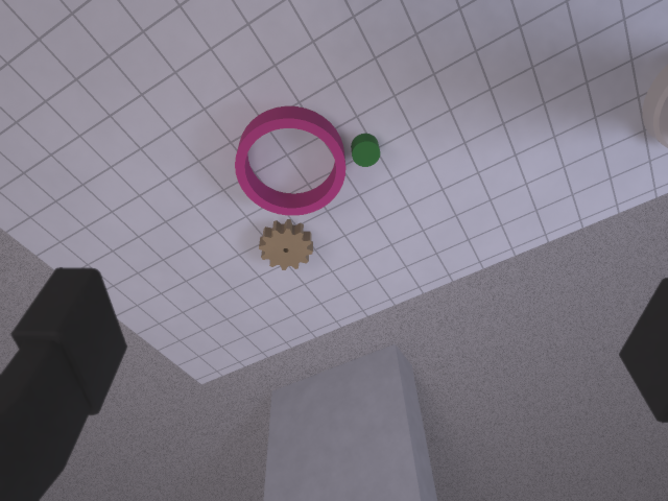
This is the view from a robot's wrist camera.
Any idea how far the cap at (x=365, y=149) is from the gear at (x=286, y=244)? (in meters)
0.12
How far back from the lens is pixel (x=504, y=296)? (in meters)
1.80
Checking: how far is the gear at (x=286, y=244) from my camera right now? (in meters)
0.47
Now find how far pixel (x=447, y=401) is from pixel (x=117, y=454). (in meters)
1.62
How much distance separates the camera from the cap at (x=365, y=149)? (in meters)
0.41
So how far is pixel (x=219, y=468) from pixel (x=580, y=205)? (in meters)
2.51
